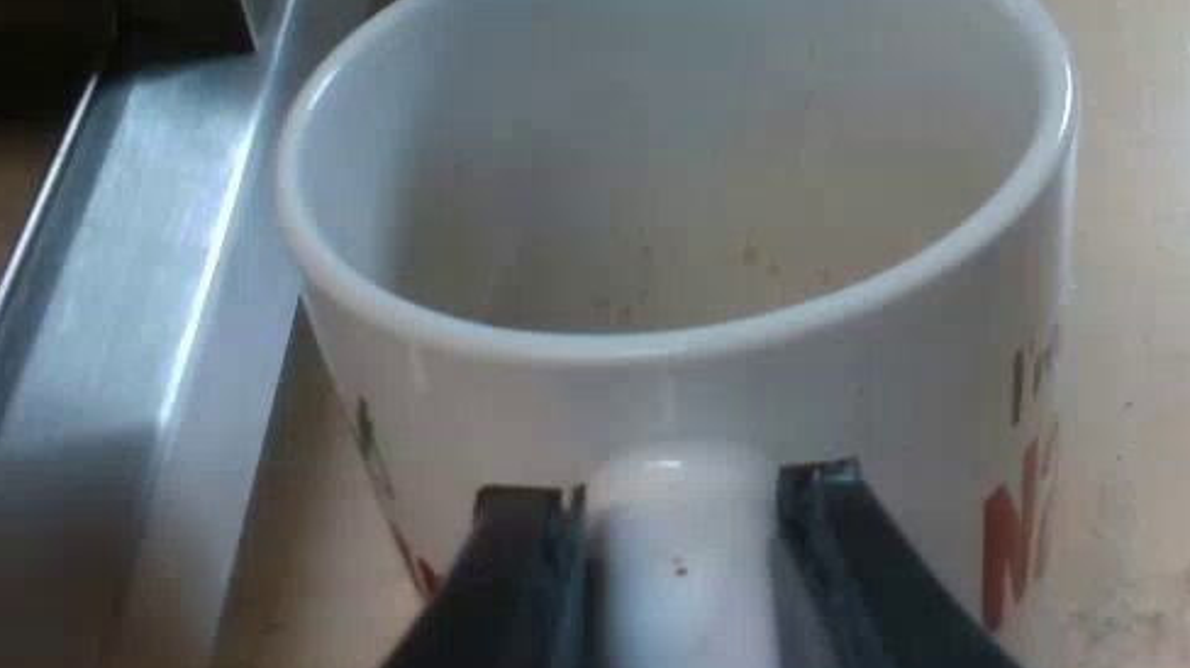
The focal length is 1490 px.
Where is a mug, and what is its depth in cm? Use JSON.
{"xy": [674, 206], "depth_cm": 19.7}
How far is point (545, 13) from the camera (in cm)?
18.3
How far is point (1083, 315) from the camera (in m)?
0.266
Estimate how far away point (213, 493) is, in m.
0.198
